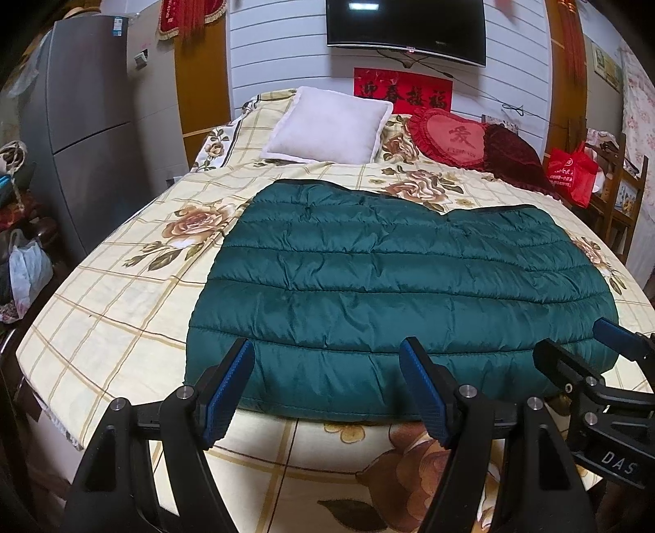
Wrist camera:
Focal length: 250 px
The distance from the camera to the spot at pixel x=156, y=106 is 100cm.
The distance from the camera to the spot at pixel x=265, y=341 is 16cm.
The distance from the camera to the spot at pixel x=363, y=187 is 58cm.
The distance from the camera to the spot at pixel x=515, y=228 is 26cm.
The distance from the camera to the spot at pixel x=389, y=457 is 15cm.
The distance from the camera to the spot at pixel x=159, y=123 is 108cm.
